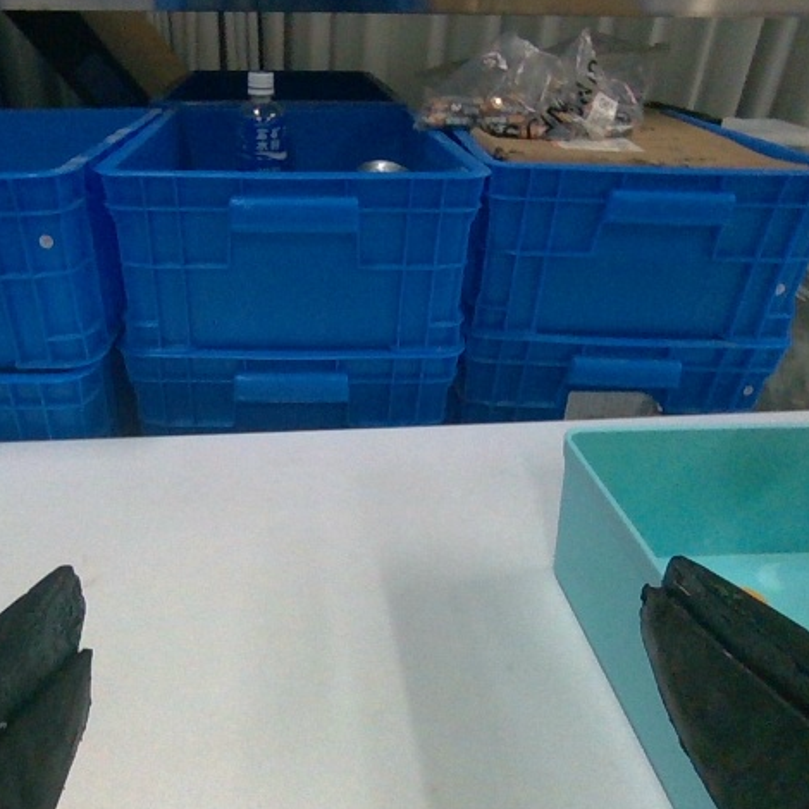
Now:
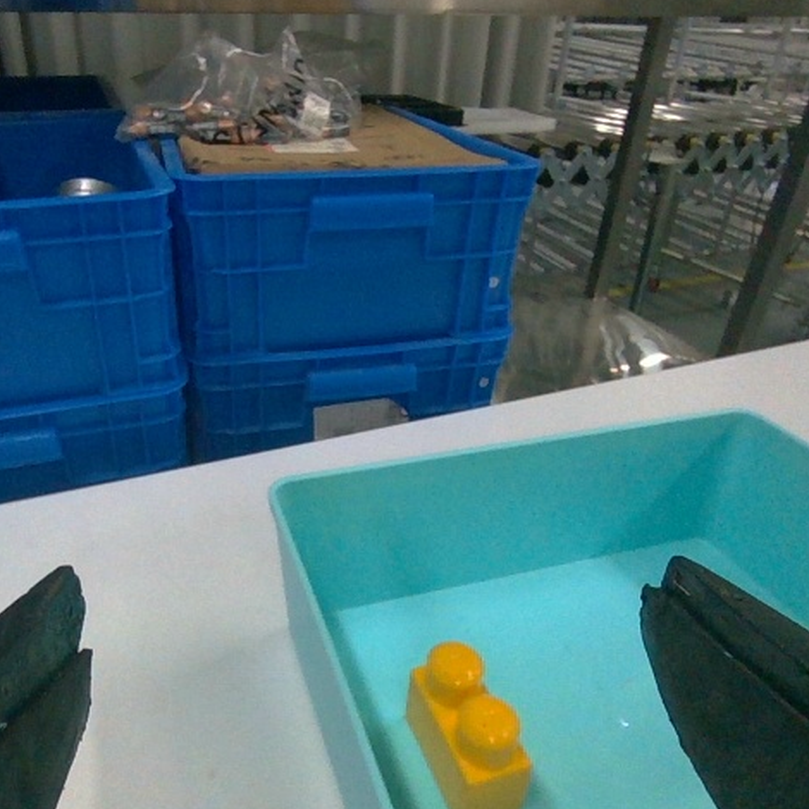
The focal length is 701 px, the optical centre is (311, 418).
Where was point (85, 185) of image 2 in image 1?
[381, 166]
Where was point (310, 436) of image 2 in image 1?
[560, 416]
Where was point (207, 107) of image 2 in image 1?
[498, 103]
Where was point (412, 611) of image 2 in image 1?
hidden
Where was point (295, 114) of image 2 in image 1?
[581, 113]
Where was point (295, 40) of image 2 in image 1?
[591, 42]
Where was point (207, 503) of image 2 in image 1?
[480, 457]
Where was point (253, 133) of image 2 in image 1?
[541, 129]
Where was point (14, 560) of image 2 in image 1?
[317, 476]
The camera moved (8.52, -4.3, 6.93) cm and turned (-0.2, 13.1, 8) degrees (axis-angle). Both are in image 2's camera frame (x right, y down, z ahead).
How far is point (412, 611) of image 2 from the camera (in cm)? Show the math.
Same point in image 1: hidden, so can't triangulate
Estimated depth ≈ 41.6 cm
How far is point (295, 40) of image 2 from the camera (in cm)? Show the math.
Same point in image 1: (591, 42)
Lens distortion: small
Without the rotation = (591, 42) rotated by (0.2, -13.1, -8) degrees = (368, 36)
Disparity in x = 368 - 295 = 73 px
Pixels from centre = 368 - 311 = 57 px
Depth = (focal length × move right - pixels from centre × move ahead) / disparity = (701 × 8.52 - 57 × 6.93) / 73 = (5972.52 - 395.01) / 73 = 5577.51 / 73 = 76.4 cm
